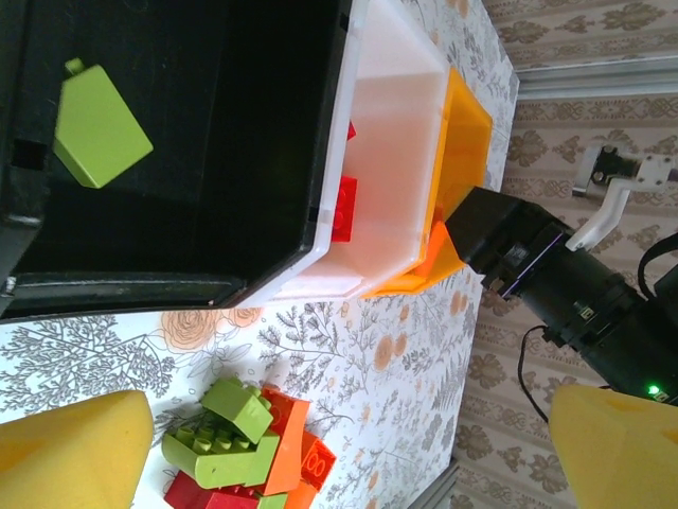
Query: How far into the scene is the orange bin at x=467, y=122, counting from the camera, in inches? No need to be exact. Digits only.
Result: 15
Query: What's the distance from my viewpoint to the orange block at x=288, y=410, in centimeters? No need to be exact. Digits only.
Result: 28
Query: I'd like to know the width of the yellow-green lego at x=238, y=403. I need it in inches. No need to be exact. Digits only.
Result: 1
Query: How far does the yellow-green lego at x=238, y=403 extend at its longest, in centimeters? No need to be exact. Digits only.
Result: 4
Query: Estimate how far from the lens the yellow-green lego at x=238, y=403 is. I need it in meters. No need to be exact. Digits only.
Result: 0.25
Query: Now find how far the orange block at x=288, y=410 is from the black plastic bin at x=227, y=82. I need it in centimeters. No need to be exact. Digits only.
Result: 21
